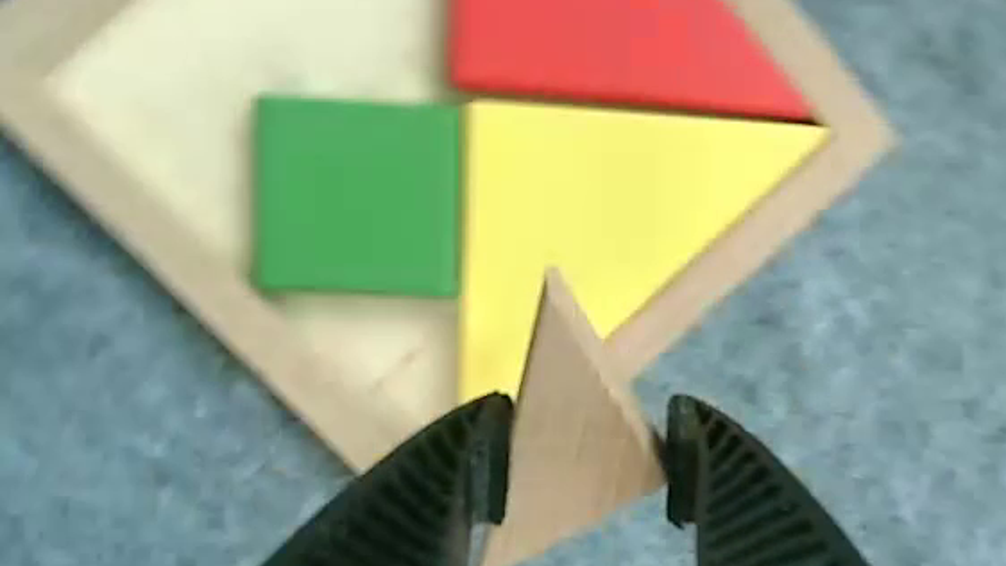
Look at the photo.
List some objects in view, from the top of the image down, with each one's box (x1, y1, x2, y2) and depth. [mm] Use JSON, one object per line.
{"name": "green square block", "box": [252, 97, 460, 297], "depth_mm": 141}
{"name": "yellow triangle block", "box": [458, 100, 827, 399], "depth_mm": 149}

